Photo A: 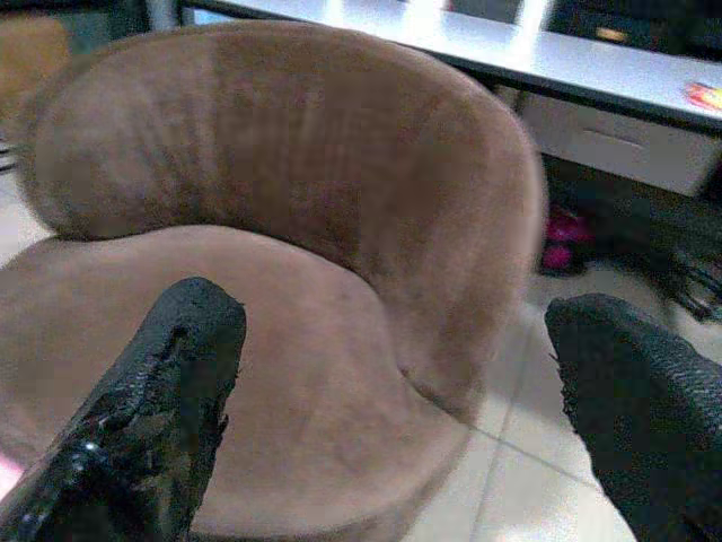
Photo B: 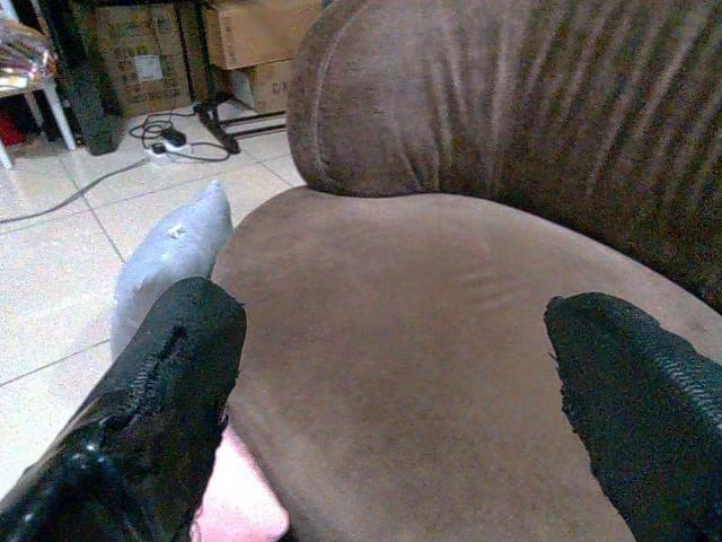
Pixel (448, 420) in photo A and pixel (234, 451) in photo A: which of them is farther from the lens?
pixel (448, 420) in photo A
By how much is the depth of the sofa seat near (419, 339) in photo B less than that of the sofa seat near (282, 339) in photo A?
21.7 centimeters
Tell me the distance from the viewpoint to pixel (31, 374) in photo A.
about 55.1 centimeters
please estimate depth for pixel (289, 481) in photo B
about 34.9 centimeters
